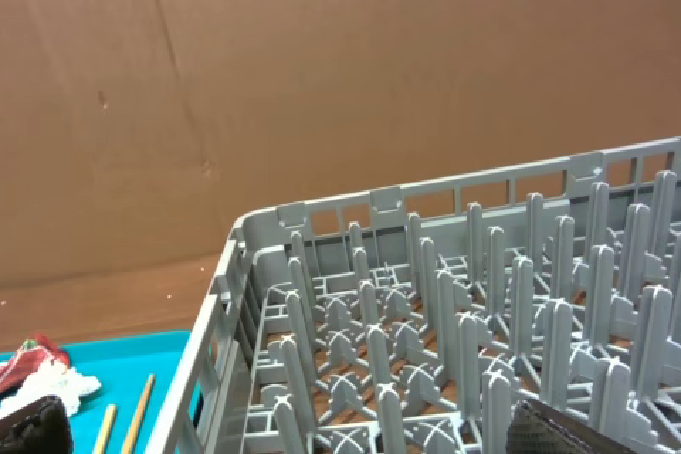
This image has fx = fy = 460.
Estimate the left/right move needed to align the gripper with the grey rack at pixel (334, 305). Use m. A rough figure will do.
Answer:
Right 0.04 m
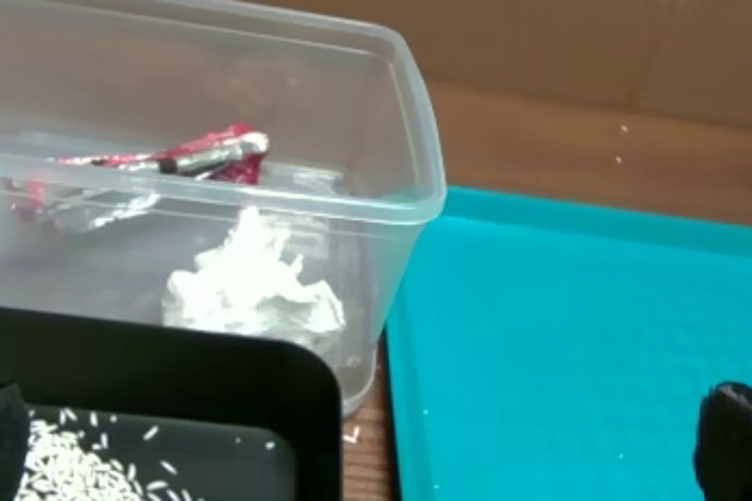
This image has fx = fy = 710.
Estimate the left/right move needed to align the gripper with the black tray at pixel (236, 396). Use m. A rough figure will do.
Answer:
Left 0.05 m
